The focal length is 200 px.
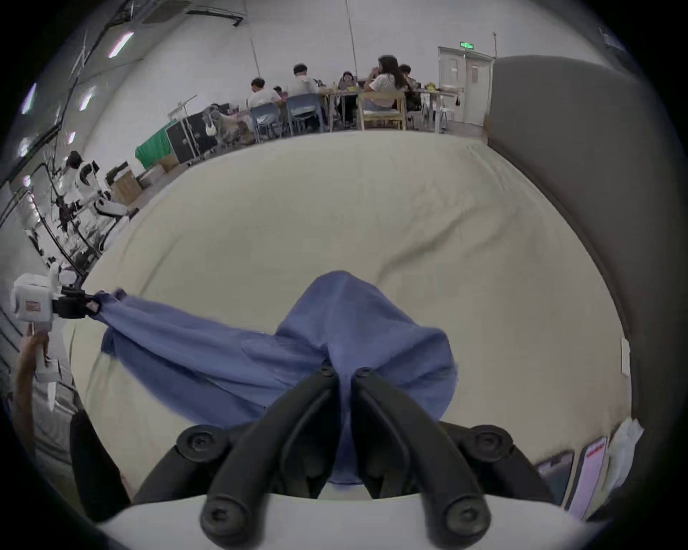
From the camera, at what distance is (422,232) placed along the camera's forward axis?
0.33m

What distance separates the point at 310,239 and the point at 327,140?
0.73 m

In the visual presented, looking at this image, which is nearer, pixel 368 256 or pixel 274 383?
pixel 274 383

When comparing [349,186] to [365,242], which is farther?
[349,186]

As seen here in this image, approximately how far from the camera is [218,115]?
250.5 cm

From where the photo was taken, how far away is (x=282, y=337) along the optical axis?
184 mm

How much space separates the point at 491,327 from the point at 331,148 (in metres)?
0.80

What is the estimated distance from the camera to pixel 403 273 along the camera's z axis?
28.1cm

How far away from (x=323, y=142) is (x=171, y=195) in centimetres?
81.2

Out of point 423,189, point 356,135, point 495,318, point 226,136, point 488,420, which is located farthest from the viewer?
point 226,136

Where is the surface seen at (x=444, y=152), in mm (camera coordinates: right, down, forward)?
(371, -456, 610)

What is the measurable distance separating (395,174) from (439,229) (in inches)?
9.86

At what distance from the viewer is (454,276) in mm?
267

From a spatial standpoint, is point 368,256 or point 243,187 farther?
point 243,187

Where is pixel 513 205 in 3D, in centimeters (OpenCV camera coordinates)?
(42.0, -17.3, 37.1)

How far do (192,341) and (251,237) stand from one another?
0.23 meters

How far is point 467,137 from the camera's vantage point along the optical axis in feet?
2.62

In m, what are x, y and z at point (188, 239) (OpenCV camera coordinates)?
(-0.401, -0.095, 0.423)

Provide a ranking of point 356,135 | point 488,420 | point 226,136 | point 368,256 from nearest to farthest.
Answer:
point 488,420
point 368,256
point 356,135
point 226,136

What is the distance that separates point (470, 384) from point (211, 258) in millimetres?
469

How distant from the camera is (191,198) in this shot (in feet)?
2.03

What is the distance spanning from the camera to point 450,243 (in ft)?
1.02

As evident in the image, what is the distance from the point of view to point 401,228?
34.5cm
